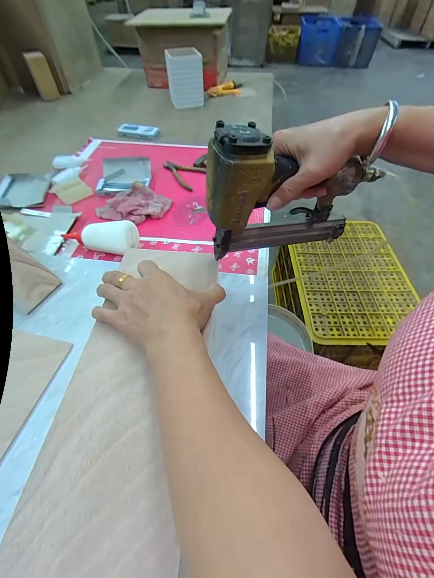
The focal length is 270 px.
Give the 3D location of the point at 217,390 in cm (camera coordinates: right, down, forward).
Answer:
(0.1, 7.6, 20.4)

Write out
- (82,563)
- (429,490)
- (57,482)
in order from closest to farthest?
(429,490)
(82,563)
(57,482)

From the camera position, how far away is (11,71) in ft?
3.366

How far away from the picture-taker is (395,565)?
13.0 cm

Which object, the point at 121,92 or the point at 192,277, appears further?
the point at 121,92

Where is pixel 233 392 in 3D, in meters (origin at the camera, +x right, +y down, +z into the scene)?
(0.021, 0.136, 0.356)

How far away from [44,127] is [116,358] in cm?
97.2

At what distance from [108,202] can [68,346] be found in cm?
37.4

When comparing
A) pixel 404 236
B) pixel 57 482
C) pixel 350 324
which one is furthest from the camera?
pixel 404 236

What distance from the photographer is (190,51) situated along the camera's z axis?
3.094 ft

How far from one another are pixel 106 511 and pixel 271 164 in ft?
1.137

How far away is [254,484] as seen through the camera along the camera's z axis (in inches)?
5.90

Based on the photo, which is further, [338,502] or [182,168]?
[182,168]

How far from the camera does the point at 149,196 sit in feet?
2.017

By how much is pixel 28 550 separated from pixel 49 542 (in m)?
0.016

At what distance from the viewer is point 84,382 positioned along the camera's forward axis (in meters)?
0.286

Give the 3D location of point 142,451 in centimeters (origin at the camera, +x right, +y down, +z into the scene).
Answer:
(-6.8, 15.0, 24.8)

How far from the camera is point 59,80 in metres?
1.032

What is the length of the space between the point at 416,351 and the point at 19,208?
784 mm

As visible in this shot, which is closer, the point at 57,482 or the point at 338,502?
the point at 57,482

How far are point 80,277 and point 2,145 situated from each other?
0.730 metres

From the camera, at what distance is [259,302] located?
0.440 m

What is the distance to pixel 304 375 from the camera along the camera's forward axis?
0.443 meters
